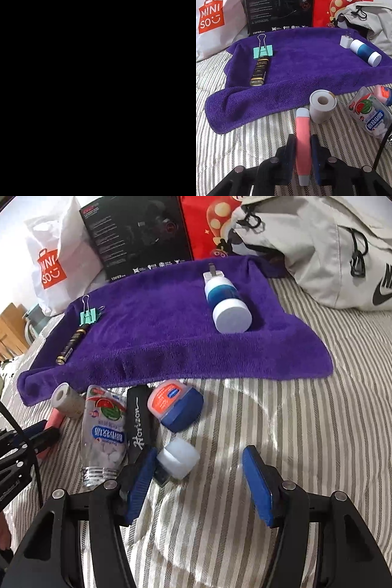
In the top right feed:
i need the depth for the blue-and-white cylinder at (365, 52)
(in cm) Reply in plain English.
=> Looking through the camera, the blue-and-white cylinder at (365, 52) is about 20.5cm away.
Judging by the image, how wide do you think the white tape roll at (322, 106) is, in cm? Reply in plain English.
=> The white tape roll at (322, 106) has a width of 2.7cm.
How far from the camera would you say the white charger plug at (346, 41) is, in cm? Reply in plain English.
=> Along the camera's viewing axis, the white charger plug at (346, 41) is 24.1cm out.
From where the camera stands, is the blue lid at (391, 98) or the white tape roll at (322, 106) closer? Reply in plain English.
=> Between the blue lid at (391, 98) and the white tape roll at (322, 106), the one more in the foreground is the white tape roll.
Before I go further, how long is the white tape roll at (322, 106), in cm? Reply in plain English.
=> At full length, the white tape roll at (322, 106) measures close to 4.0cm.
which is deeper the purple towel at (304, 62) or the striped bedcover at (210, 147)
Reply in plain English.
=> Of the two, the purple towel at (304, 62) and the striped bedcover at (210, 147), the farther is the purple towel.
